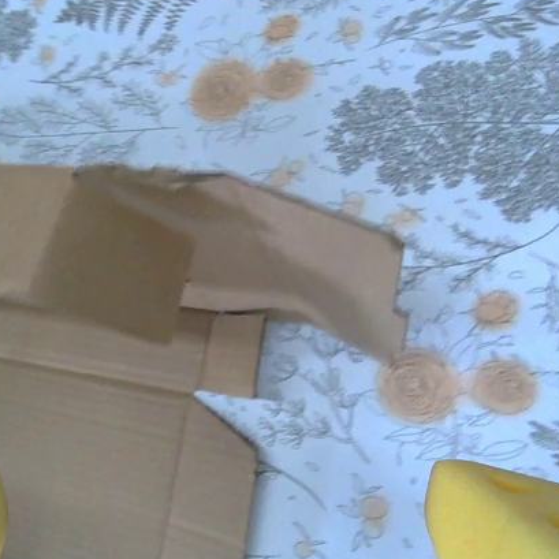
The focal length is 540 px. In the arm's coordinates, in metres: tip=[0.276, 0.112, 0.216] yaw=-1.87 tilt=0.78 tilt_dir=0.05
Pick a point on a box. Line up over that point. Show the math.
Box: pixel (48, 306)
Going straight down, the gripper lands at: (338, 455)
Gap right in the picture ~ -0.070 m
Gap up in the picture ~ 0.051 m
Picture right, in the arm's axes = (cos(yaw), sin(yaw)) = (cos(-1.87), sin(-1.87)) = (-0.295, -0.956)
Picture up, in the arm's axes = (-sin(yaw), cos(yaw)) = (0.956, -0.295)
Move = gap right * picture right + gap up * picture up = -0.070 * (-0.295, -0.956) + 0.051 * (0.956, -0.295) = (0.069, 0.052) m
New position = tip + move = (0.276, 0.112) + (0.069, 0.052) = (0.345, 0.164) m
Length of the move = sqrt(0.069**2 + 0.052**2) = 0.086 m
Lined up already (within 0.02 m)? 0.086 >= 0.02, so no
